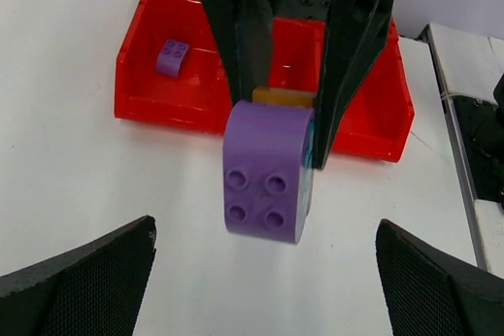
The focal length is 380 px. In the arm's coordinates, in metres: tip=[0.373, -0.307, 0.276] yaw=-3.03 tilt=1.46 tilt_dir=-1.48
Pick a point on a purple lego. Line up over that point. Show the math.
Purple lego: at (268, 138)
Going straight down, the gripper lands at: (259, 237)
Offset right in the image ≈ -0.003 m
Offset up in the image ≈ 0.027 m
Image right, in the arm's axes = (cos(yaw), sin(yaw)) = (cos(-3.03), sin(-3.03)) = (-0.994, -0.111)
Image up, in the arm's axes = (-sin(yaw), cos(yaw)) = (0.111, -0.994)
Move = offset right × image right + offset up × image up = -0.003 × (-0.994, -0.111) + 0.027 × (0.111, -0.994) = (0.006, -0.027) m
Target = tip + move = (0.373, -0.307) + (0.006, -0.027) = (0.379, -0.334) m
Distance to move = √(0.006² + (-0.027)²) = 0.028 m
Lined up already (within 0.02 m)? 0.028 ≥ 0.02, so no
